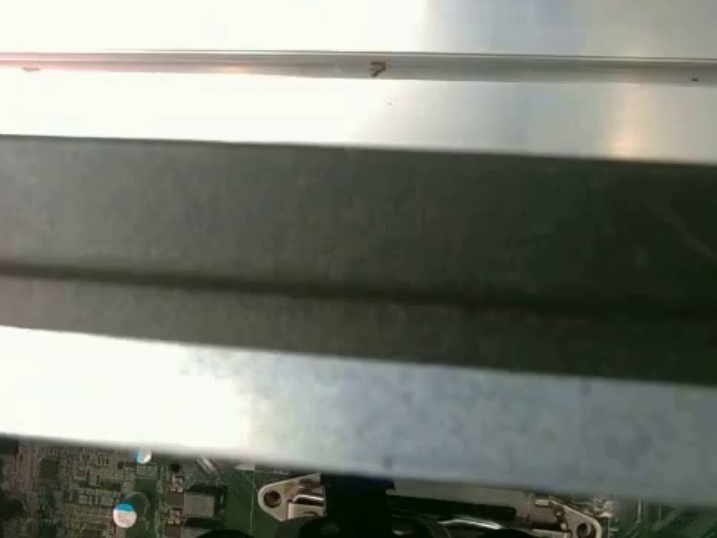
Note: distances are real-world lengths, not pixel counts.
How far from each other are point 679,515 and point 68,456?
192 millimetres

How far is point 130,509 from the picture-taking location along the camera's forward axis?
177 mm

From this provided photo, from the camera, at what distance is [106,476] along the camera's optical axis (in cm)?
18.6

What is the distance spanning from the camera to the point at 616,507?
17.9 cm

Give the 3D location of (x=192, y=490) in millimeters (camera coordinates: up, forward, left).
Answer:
(-70, 181, 53)

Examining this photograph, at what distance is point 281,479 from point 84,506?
0.07 meters

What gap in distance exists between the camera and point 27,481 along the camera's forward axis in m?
0.19

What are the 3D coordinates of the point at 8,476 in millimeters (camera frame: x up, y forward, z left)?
(-70, 188, 118)

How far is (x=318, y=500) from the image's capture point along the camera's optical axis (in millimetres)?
181

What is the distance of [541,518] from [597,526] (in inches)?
0.65

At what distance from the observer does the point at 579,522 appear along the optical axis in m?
0.18

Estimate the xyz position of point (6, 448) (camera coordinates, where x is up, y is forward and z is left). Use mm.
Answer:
(-60, 187, 118)

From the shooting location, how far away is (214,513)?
17.9 cm

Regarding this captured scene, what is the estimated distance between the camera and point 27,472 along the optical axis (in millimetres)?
187

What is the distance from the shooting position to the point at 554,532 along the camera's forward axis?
17.6 cm
